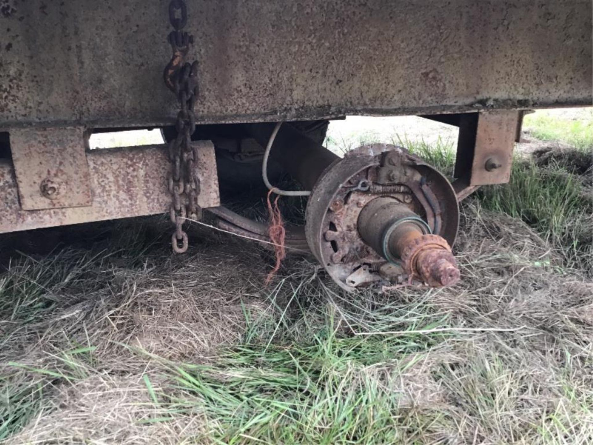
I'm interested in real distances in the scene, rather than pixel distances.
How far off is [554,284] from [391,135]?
2672mm

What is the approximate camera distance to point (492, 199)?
126 inches

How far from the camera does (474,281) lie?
2434 millimetres

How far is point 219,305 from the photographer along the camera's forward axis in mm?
2180

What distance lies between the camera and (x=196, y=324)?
81.0 inches

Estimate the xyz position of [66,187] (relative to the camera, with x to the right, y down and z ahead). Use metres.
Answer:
(-0.78, -0.12, 1.71)

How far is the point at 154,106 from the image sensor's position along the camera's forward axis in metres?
1.76

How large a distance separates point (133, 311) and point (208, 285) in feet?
1.16

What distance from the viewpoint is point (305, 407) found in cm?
167

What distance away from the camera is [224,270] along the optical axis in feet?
7.89

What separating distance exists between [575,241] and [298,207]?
162cm

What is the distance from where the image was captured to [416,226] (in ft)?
5.75

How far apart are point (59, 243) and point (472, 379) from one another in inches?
86.6

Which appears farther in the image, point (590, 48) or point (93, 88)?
point (590, 48)

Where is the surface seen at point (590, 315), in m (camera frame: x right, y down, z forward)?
(1.28, 0.40, 2.18)

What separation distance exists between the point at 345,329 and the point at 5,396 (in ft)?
4.13

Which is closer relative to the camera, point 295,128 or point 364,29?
point 364,29

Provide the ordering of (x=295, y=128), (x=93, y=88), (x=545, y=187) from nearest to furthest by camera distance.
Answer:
1. (x=93, y=88)
2. (x=295, y=128)
3. (x=545, y=187)

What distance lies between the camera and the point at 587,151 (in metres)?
4.12

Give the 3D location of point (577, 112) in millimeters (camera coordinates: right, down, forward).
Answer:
(3769, -1470, 6758)

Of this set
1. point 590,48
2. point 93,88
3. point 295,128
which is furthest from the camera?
point 295,128

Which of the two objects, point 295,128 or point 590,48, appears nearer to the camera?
point 590,48

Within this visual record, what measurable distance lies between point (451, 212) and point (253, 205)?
1.56m
